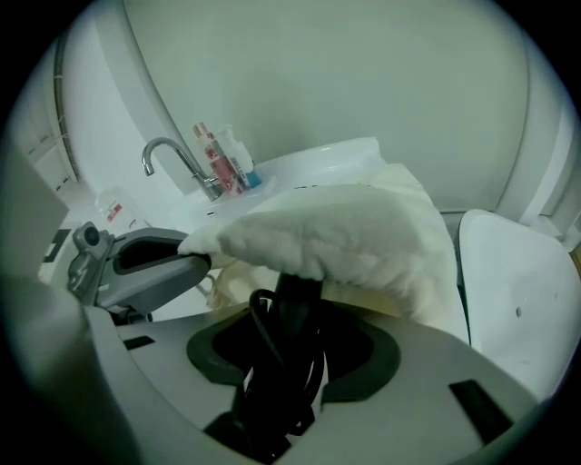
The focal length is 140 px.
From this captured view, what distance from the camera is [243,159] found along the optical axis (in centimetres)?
31.4

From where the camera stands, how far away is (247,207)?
1.243ft

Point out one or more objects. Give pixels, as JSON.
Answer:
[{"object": "black hair dryer handle", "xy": [295, 309]}, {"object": "black cord", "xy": [257, 312]}]

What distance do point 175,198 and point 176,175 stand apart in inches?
4.96

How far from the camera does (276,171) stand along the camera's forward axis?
1.227ft

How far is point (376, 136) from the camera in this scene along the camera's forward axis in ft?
1.175

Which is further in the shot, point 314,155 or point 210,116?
point 210,116

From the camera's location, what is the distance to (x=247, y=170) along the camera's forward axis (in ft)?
1.082

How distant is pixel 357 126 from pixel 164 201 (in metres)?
0.997

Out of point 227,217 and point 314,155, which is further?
point 227,217

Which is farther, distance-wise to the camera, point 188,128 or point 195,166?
point 188,128

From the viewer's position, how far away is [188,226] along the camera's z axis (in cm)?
48.6

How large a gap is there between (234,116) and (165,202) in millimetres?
630

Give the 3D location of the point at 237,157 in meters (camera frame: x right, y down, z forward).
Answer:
(-0.136, -0.189, 0.308)

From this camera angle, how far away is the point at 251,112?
382 millimetres

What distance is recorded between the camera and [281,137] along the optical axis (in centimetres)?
43.9

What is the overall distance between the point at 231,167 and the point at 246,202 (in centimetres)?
10.7

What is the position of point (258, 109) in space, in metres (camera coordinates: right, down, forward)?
(-0.114, -0.423, 0.372)
